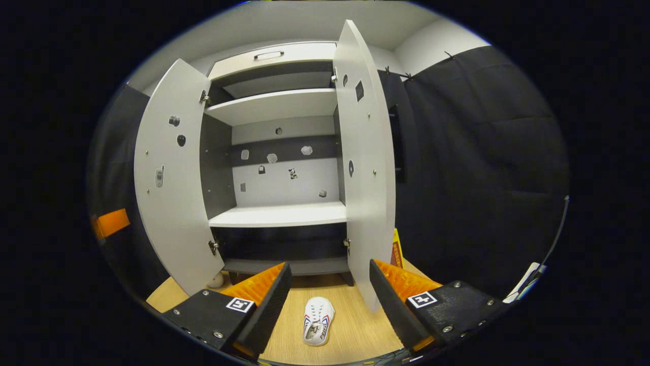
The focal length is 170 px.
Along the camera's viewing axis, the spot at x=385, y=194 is 20.7 cm out.
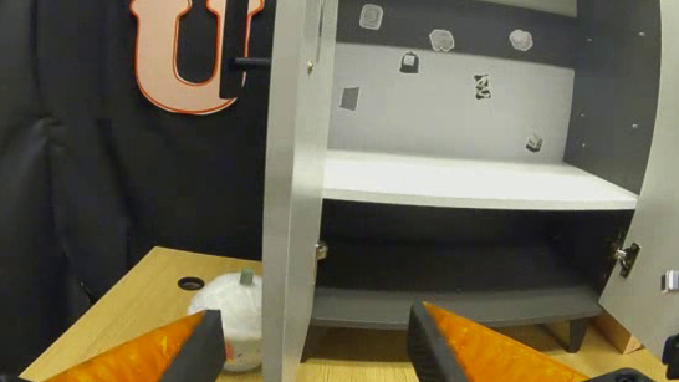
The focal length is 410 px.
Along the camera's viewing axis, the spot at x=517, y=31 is 68.5 cm out.
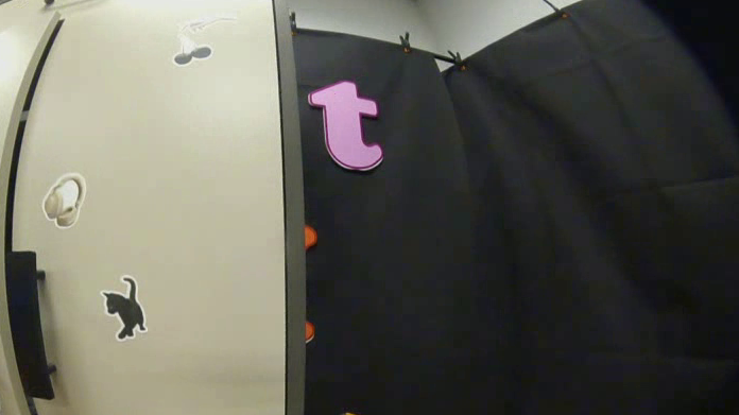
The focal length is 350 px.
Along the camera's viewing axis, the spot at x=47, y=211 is 18.4 cm out.
